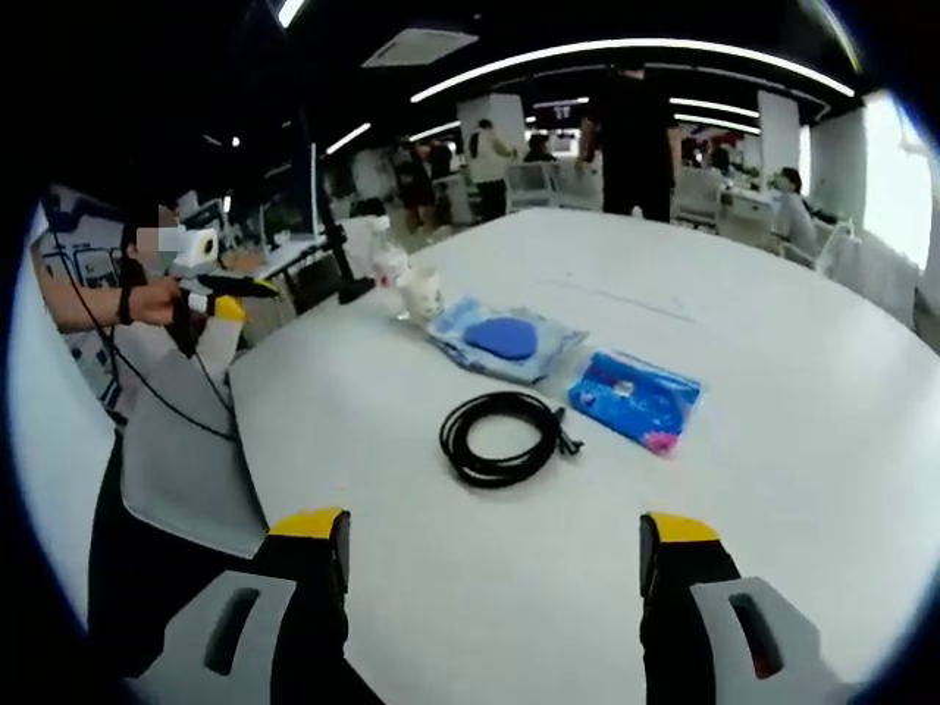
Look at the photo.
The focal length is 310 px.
> If the arm picks up the blue tissue pack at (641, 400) and sets it down on the cup, is its sideways motion in the image leftward?
Yes
> Suppose a coordinate system puts the cup at a lower x than the blue tissue pack. Toward which image side, left or right, does x increase?
Right
> If the blue tissue pack were moved to exactly where the cup is, would it look bigger in the photo?
No
> If the picture were flipped upside down, would the blue tissue pack be below the cup?
No
> Tearing strips off a print of this image starting at its top, which of the cup or the blue tissue pack is torn away first?
The cup
